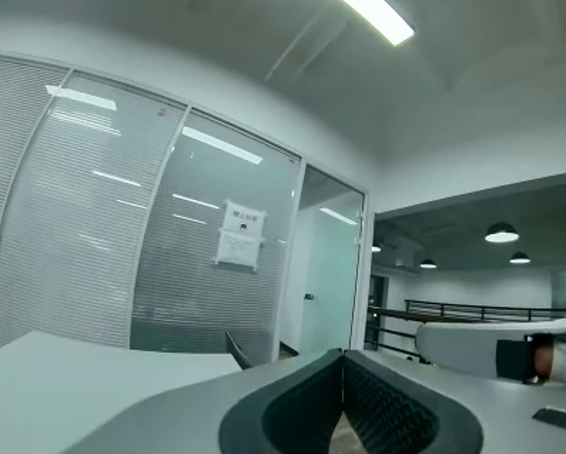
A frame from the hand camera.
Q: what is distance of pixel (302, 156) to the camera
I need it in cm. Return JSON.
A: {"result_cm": 219.9}
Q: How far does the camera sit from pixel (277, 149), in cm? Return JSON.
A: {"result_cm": 208.5}
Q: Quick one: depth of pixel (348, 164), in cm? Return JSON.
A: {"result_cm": 253.3}
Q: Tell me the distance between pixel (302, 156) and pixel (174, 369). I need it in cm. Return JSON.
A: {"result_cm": 203.3}
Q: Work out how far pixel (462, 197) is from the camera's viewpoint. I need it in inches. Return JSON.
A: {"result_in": 66.3}
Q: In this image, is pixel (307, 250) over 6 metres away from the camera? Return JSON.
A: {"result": false}
